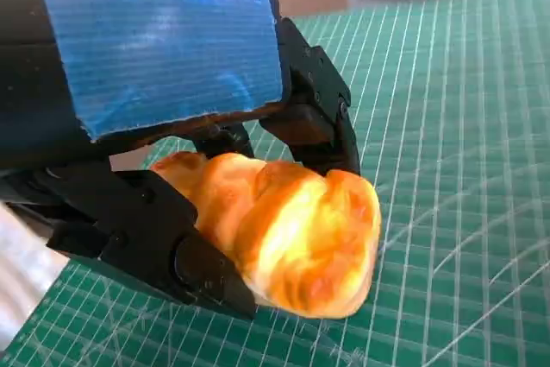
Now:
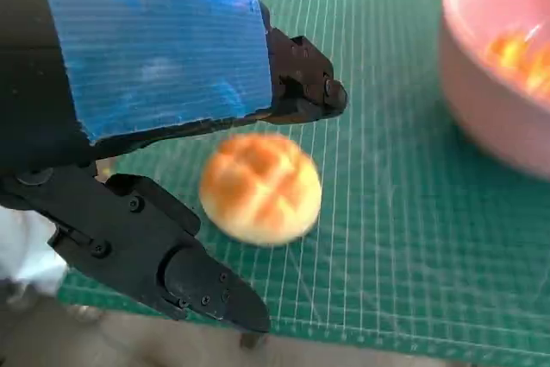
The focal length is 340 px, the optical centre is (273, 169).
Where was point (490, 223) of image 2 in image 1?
out of view
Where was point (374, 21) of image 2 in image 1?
[463, 117]
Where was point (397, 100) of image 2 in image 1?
[515, 325]
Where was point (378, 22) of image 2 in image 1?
[471, 118]
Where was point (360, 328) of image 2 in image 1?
out of view
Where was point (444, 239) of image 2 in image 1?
out of view
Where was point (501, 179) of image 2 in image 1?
out of view
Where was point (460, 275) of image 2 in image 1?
out of view
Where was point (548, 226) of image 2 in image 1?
out of view
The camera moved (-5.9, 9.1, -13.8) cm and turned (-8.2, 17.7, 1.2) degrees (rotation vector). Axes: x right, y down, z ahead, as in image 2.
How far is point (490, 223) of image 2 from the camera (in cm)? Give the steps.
In image 1: out of view, so can't triangulate
Depth ≈ 21.8 cm
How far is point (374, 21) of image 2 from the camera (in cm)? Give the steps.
In image 1: (463, 117)
Lens distortion: small
With the camera's turn undone = (463, 117) rotated by (8.2, -17.7, -1.2) degrees = (344, 72)
Shift in y = 72 - 21 = 51 px
Pixels from centre = 72 - 169 = -97 px
Depth = (focal length · move down - pixels from centre · move ahead) / shift = (340 · 9.1 - (-97) · (-13.8)) / 51 = (3094 - 1338.6) / 51 = 1755.4 / 51 = 34.4 cm
